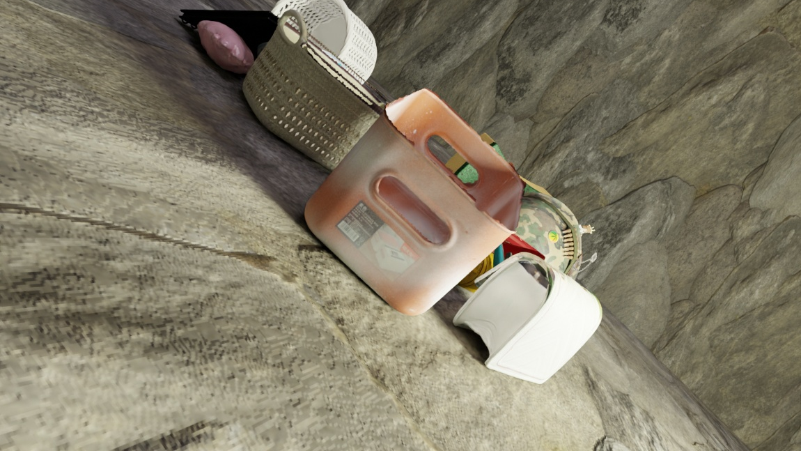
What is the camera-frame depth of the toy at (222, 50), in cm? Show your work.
Edges: (198, 23), (247, 71)
True span across the line of sight ≈ 9.9 cm
Apparent span = √((247 − 198)² + (71 − 23)²) = 69 px
Focal length ≈ 640 px
Depth = focal length × true span / apparent span = 640 × 9.9 / 69 = 91.8 cm
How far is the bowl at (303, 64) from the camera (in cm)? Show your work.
Edges: (247, 75), (357, 85)
True span across the line of sight ≈ 18.0 cm
Apparent span = √((357 − 247)² + (85 − 75)²) = 110 px
Depth = focal length × true span / apparent span = 640 × 18.0 / 110 = 104.7 cm
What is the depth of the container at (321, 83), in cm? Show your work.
Edges: (260, 51), (360, 137)
True span across the line of sight ≈ 19.2 cm
Apparent span = √((360 − 260)² + (137 − 51)²) = 132 px
Depth = focal length × true span / apparent span = 640 × 19.2 / 132 = 93.1 cm
